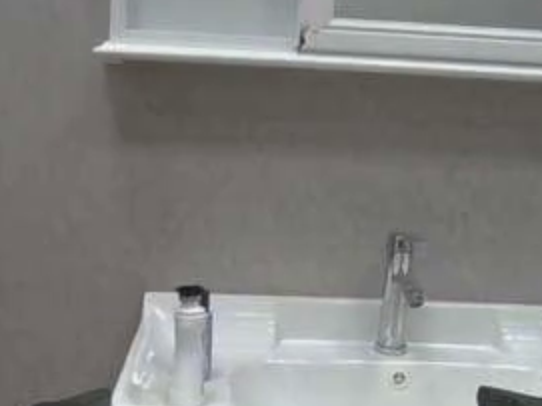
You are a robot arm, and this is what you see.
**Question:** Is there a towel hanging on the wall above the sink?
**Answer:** No, the visible wall there is bare.

**Question:** Is it more than 0.5 m from the camera to pixel (305, 405)? Yes or no?
**Answer:** yes

**Question:** How far off is pixel (121, 157) from whoever took this picture? (in m)
**Answer:** Approximately 1.23 m.

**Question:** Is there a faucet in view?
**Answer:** Yes, a shiny metal faucet stands at the back of the sink.

**Question:** Work out which of the point seen at (189, 351) and pixel (233, 133) is closer to the camera.
**Answer:** Should be the point seen at (189, 351).

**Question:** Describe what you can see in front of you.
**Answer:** You are facing a white bathroom sink set against a plain grey wall, with a chrome faucet at the back. A pale container with a dark top stands on the left side of the sink, and the lower edge of a white cabinet runs across the top of the view. Dark parts, probably of your gripper, show at the bottom corners.

